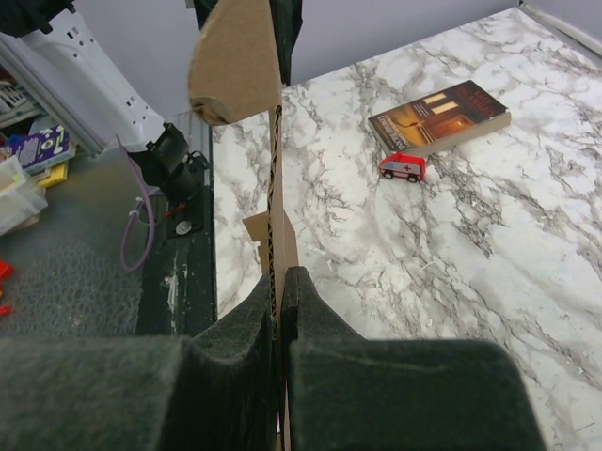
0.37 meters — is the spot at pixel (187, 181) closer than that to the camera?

No.

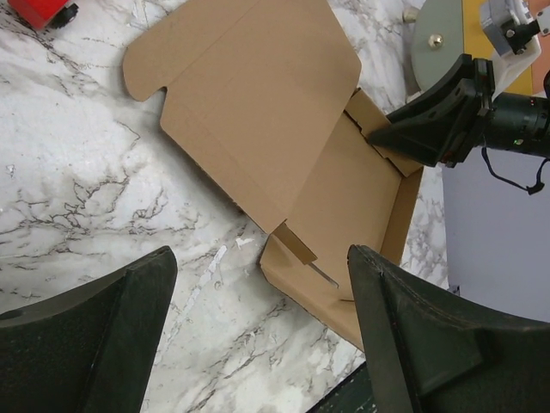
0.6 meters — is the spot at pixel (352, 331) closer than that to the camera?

Yes.

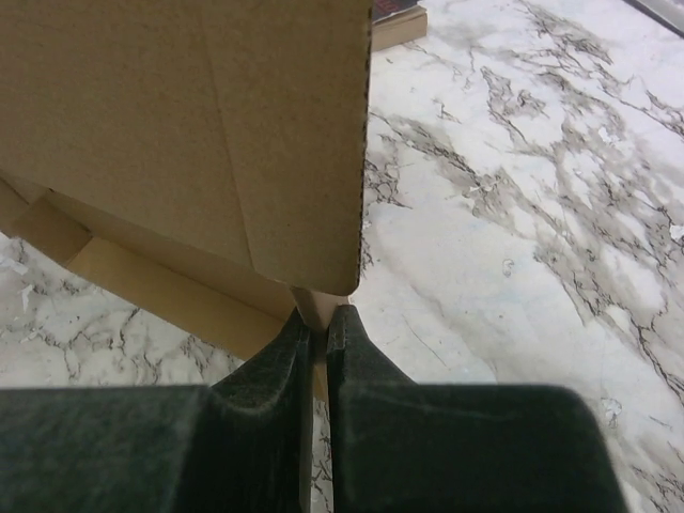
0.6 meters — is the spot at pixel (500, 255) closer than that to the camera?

Yes.

